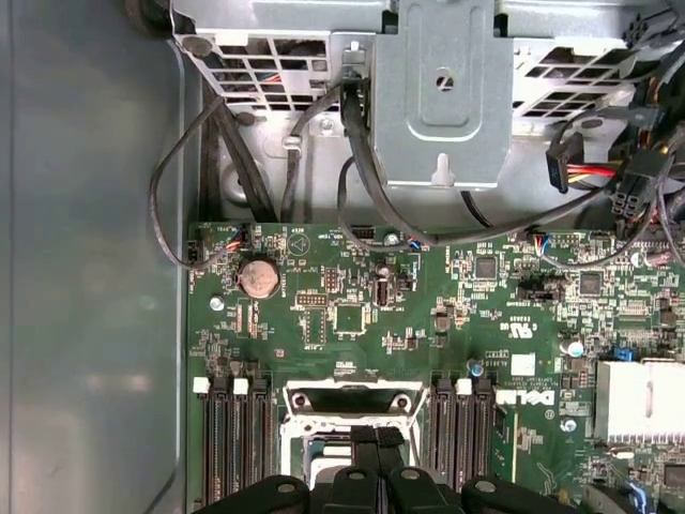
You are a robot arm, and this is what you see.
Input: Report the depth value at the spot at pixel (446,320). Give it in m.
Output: 0.230
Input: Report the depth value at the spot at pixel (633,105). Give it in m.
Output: 0.160
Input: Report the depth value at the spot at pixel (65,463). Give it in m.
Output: 0.134
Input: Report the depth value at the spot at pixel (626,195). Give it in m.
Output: 0.143
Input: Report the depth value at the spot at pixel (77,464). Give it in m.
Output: 0.140
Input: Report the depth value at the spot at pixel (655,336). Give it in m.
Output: 0.231
